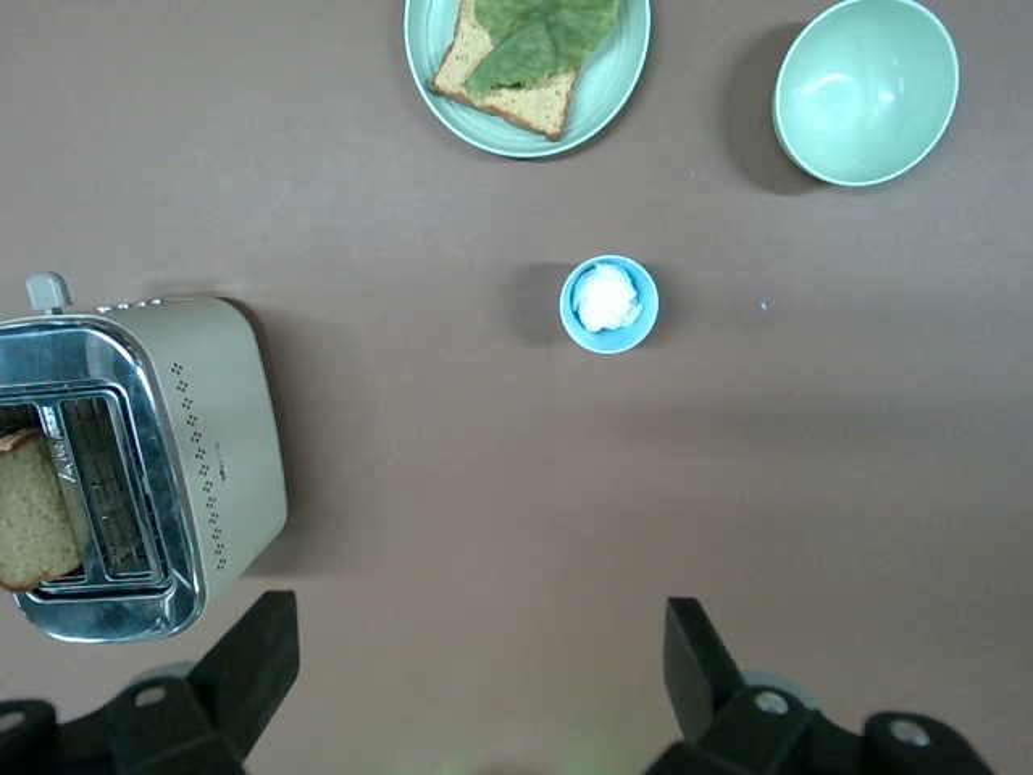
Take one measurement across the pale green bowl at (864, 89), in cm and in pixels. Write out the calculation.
Real span ≈ 13.5 cm
Edges: (773, 93), (957, 93)
Apparent span = 957 − 773 = 184 px
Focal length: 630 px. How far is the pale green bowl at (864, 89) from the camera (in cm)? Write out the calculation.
Depth = focal length × real span / apparent span = 630 × 13.5 / 184 = 46.2 cm
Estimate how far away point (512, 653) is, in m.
0.664
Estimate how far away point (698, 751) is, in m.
0.086
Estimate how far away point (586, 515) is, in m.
0.622
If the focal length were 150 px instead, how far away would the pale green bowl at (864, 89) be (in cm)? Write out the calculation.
Depth = focal length × real span / apparent span = 150 × 13.5 / 184 = 11.0 cm
